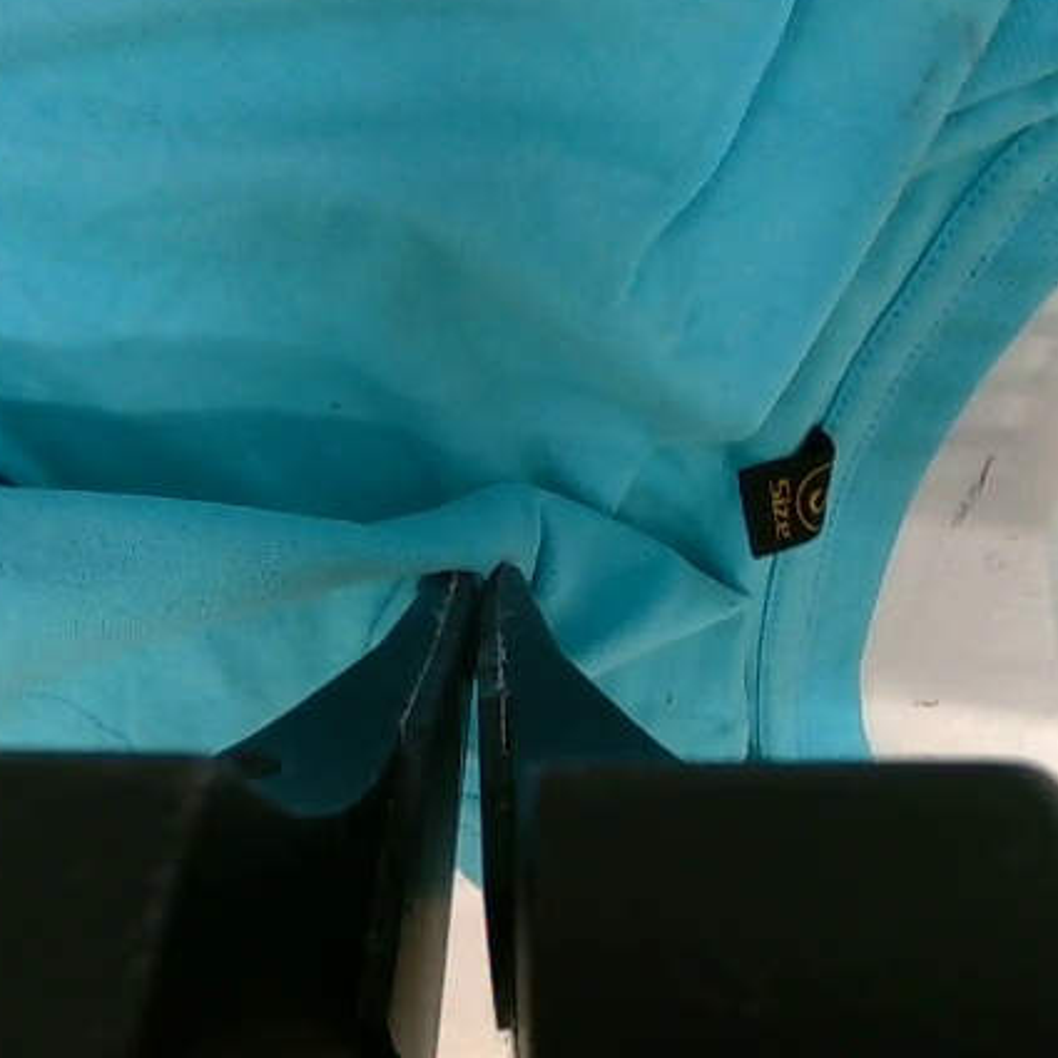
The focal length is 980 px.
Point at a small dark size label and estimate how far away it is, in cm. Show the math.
Pixel: (782, 491)
Edge pixels: (743, 503), (830, 483)
Apparent size = √((830 - 743)² + (503 - 483)²) = 89 px
True size ≈ 1.5 cm
Depth = focal length · true size / apparent size = 980 · 1.5 / 89 = 16.5 cm
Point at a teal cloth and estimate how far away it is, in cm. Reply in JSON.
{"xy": [235, 250], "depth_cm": 14.0}
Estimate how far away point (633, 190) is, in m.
0.126
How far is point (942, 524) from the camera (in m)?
0.175
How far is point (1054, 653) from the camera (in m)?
0.194
